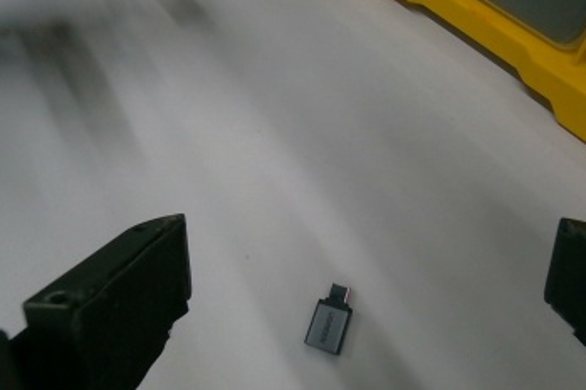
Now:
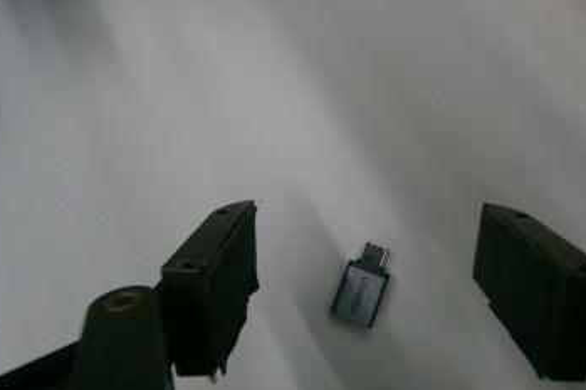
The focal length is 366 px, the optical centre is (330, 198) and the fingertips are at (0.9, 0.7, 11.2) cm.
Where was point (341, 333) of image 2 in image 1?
[314, 361]
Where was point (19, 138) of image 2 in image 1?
[48, 217]
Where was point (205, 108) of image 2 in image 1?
[202, 184]
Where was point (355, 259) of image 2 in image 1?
[323, 298]
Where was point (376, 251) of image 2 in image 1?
[341, 290]
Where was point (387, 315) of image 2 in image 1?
[353, 344]
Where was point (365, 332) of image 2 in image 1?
[334, 359]
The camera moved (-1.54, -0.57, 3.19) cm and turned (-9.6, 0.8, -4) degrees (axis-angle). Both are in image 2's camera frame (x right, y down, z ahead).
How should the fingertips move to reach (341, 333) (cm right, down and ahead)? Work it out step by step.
Same point in image 1: (314, 361)
Lens distortion: small
Corrected for the turn = (314, 361) rotated by (9.6, -0.8, 4) degrees = (301, 291)
Shift in y = 291 - 333 = -42 px
Pixels from centre = 291 - 198 = 93 px
Depth = (focal length · move down - pixels from centre · move ahead) / shift = (366 · (-0.57) - 93 · 3.19) / (-42) = (-208.62 - 296.67) / (-42) = -505.29 / (-42) = 12.0 cm
Right of the camera = (x - centre x) · depth / focal length = (341 - 330) · 12.0 / 366 = 0.4 cm
Down from the camera = (y - centre y) · depth / focal length = (333 - 198) · 12.0 / 366 = 4.4 cm
Offset = (right, down, depth) - fingertips = (0.4, 4.4, 12.0) - (0.9, 0.7, 11.2) = (-0.5, 3.7, 0.8) cm
Would the fingertips close on that exact spot? no
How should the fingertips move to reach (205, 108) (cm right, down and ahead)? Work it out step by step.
Same point in image 1: (202, 184)
Lens distortion: small
Corrected for the turn = (202, 184) rotated by (9.6, -0.8, 4) degrees = (197, 112)
Shift in x = 197 - 205 = -8 px, too small to triangulate
Estimated depth ≈ 15.5 cm
Right of the camera = (x - centre x) · depth / focal length = (205 - 330) · 15.5 / 366 = -5.3 cm
Down from the camera = (y - centre y) · depth / focal length = (108 - 198) · 15.5 / 366 = -3.8 cm
Offset = (right, down, depth) - fingertips = (-5.3, -3.8, 15.5) - (0.9, 0.7, 11.2) = (-6.2, -4.5, 4.3) cm
Would the fingertips close on that exact spot? no
